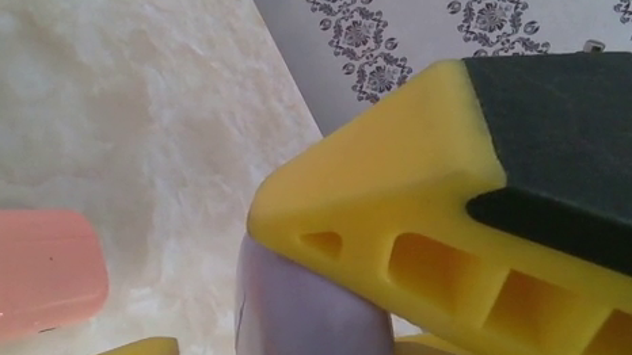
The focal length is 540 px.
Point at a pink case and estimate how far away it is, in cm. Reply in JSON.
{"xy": [23, 271], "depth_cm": 17.8}
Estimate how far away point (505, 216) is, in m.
0.06
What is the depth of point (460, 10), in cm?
56.8
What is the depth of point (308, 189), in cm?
7.5
